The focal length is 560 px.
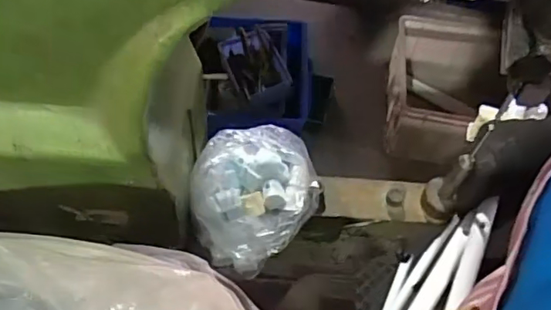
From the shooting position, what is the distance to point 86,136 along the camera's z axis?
0.39 m

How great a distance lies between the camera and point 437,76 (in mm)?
1979

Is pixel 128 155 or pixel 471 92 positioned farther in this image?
pixel 471 92

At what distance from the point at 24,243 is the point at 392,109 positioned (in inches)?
58.84

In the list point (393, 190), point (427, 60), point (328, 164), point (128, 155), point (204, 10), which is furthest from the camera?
point (427, 60)

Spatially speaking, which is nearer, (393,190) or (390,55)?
(393,190)

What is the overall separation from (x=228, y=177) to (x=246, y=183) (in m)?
0.02

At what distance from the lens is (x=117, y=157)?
39.8 cm

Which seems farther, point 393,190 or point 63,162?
point 393,190

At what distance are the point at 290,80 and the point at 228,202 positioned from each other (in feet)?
3.33

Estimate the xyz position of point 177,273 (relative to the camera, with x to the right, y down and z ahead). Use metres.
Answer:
(-0.054, 0.065, 0.308)

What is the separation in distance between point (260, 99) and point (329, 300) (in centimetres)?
54.3

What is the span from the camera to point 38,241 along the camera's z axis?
1.124 ft

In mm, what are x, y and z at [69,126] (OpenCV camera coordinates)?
(-144, -20, 391)

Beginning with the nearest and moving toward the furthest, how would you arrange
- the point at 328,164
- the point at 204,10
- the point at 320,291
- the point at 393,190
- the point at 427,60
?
the point at 204,10
the point at 393,190
the point at 320,291
the point at 328,164
the point at 427,60

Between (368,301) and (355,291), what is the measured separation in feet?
0.14

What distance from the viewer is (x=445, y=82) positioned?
1990mm

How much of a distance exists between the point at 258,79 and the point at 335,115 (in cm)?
49.4

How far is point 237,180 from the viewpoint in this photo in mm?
577

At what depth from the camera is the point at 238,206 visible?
1.797 feet

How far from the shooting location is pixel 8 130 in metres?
0.40

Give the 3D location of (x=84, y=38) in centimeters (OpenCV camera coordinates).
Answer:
(-11.0, -6.7, 32.4)

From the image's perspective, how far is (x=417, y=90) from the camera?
2.00 metres
